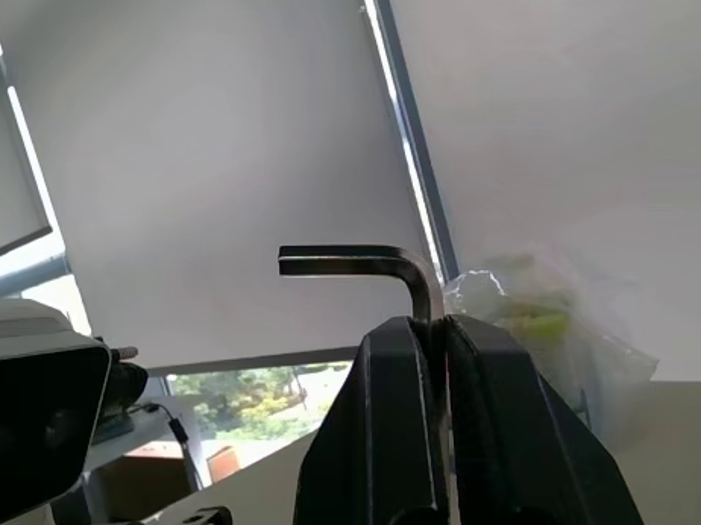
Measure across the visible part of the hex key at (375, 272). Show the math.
Actual size ≈ 3.0 cm
Edges: (293, 246), (441, 294)
Size in pixels = √((441 - 293)² + (294 - 246)²) = 156 px
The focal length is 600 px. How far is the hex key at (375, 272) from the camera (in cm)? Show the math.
Distance from the camera = focal length · actual size / size in pixels = 600 · 3.0 / 156 = 11.5 cm
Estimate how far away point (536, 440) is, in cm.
6.5
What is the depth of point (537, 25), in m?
0.71
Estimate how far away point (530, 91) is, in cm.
74.4
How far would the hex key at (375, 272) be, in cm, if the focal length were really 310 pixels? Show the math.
Distance from the camera = focal length · actual size / size in pixels = 310 · 3.0 / 156 = 6.0 cm
